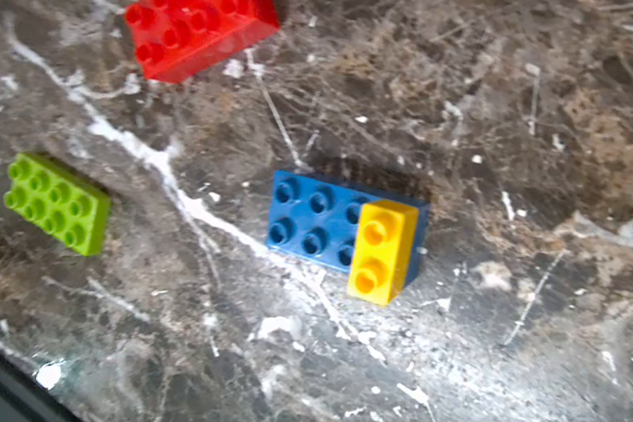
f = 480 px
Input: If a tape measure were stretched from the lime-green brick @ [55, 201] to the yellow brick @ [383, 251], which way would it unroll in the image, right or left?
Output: Right
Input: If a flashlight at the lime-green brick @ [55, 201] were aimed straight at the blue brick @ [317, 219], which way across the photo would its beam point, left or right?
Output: Right
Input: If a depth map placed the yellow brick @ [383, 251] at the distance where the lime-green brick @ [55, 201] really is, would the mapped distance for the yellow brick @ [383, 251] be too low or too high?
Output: Too high
